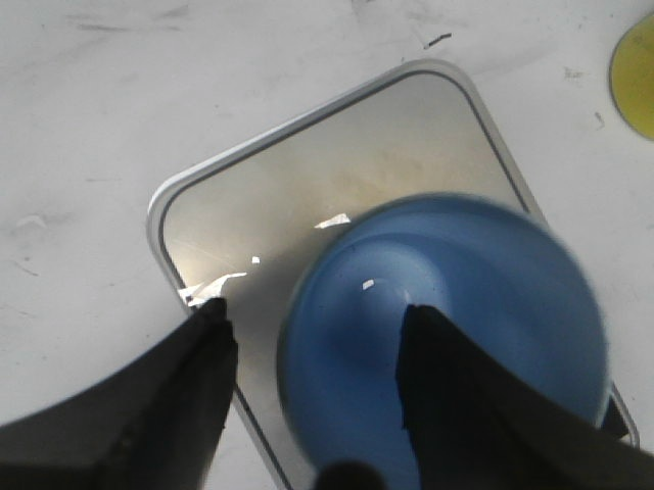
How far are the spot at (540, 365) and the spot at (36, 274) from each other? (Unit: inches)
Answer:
7.9 in
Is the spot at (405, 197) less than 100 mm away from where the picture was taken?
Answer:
No
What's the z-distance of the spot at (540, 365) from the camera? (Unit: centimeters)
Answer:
12.8 cm
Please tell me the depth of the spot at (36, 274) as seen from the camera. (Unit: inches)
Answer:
8.6 in
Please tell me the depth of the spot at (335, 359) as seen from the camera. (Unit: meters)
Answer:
0.180 m
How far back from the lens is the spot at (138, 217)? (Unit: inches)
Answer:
8.8 in
